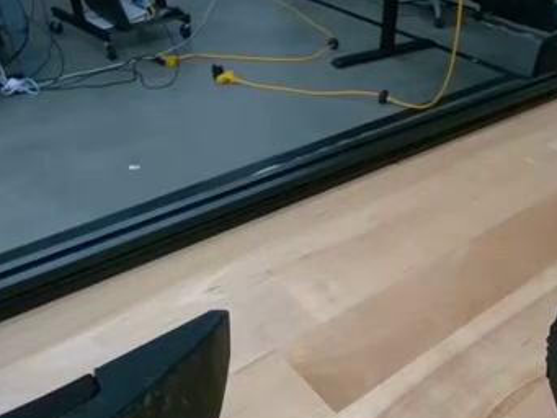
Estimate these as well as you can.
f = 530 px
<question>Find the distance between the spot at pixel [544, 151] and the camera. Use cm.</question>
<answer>around 43.1 centimetres</answer>
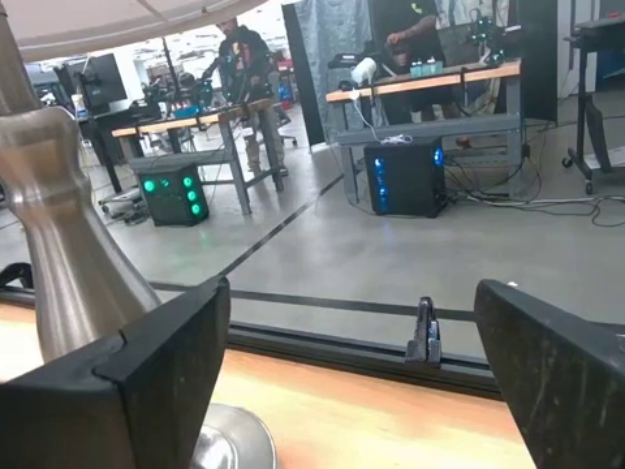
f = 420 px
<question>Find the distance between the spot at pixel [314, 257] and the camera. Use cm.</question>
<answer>around 247.5 centimetres</answer>
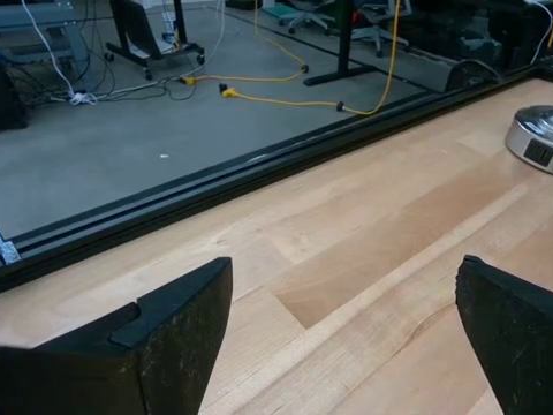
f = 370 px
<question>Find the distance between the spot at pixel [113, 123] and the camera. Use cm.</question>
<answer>around 222.8 centimetres</answer>
